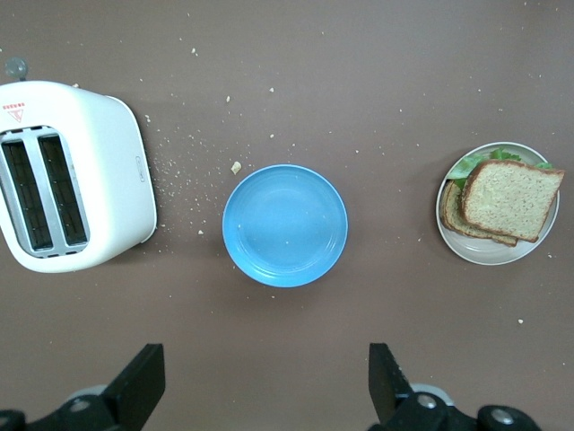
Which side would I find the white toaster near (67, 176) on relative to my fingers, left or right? left
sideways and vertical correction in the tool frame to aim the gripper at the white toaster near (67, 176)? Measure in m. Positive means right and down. [-0.259, -0.092]
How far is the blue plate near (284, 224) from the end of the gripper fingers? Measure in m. 0.405
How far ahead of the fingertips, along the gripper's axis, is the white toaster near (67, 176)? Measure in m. 0.261
